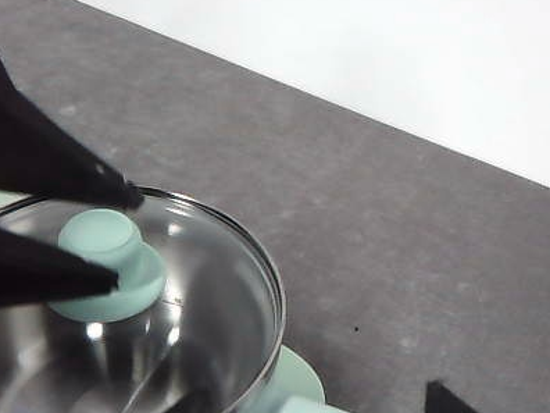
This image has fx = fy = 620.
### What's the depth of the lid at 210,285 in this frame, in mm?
318 millimeters.

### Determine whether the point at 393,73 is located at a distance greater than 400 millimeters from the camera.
Yes.

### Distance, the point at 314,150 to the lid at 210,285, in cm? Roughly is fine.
37 centimeters.

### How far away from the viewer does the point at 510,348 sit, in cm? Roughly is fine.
47 centimeters.

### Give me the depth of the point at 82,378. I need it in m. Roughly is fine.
0.28 meters.

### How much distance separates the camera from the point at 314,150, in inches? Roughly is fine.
26 inches.

